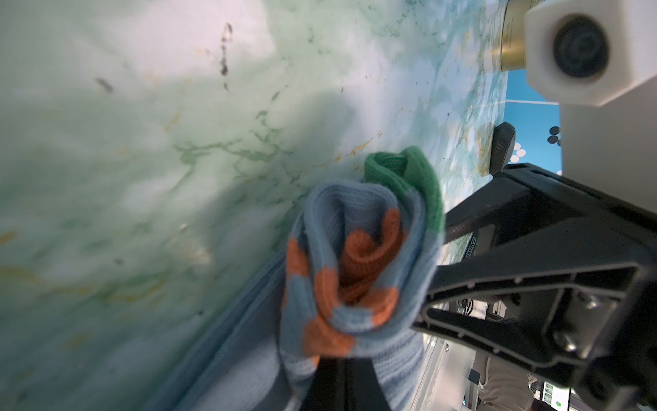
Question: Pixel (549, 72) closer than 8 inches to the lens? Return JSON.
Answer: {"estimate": true}

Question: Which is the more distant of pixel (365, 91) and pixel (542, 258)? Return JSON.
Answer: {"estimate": "pixel (365, 91)"}

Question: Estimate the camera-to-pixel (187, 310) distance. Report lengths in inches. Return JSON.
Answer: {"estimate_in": 2.4}

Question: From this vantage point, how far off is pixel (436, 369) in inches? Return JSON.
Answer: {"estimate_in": 11.6}

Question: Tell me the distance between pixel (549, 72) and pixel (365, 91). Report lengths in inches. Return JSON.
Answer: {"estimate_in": 2.7}

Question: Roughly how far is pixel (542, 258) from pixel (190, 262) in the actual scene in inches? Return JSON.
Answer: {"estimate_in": 4.3}

